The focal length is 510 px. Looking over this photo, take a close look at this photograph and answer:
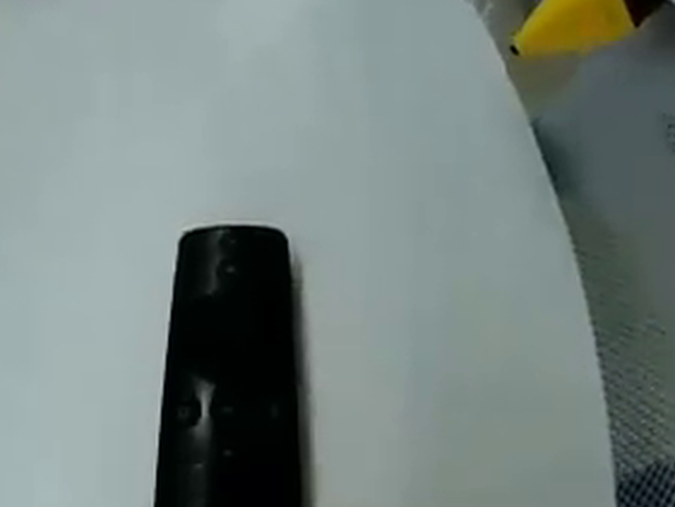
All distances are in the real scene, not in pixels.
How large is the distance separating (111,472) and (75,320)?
2.19 inches

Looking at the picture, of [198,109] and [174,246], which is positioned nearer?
[174,246]

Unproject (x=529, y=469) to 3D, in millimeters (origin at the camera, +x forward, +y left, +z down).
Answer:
(143, -64, 66)

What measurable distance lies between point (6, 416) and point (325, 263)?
0.12 m

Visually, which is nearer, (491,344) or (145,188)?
(491,344)

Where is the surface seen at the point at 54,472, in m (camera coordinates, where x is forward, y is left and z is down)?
(0.120, 0.080, 0.064)

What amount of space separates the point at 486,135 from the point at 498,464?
16.9 centimetres

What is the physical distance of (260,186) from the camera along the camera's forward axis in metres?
0.21

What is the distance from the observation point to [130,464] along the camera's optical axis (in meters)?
0.13

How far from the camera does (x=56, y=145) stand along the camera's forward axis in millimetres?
209

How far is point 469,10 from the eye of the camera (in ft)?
1.23

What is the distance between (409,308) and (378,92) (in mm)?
138

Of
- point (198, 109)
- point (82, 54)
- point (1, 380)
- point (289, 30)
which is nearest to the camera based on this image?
point (1, 380)

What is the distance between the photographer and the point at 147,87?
0.24 m

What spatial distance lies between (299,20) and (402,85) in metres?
0.10

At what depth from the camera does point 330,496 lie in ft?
0.43

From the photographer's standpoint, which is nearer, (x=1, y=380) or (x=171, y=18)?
(x=1, y=380)

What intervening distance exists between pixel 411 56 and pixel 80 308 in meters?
0.24

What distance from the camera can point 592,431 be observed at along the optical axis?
0.504 feet

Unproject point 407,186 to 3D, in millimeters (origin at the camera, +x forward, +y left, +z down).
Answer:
(218, -31, -29)

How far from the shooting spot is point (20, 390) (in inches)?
5.26

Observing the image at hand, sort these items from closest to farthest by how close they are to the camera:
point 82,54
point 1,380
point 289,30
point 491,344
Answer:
point 1,380 → point 491,344 → point 82,54 → point 289,30

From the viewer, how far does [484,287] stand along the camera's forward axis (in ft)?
0.62
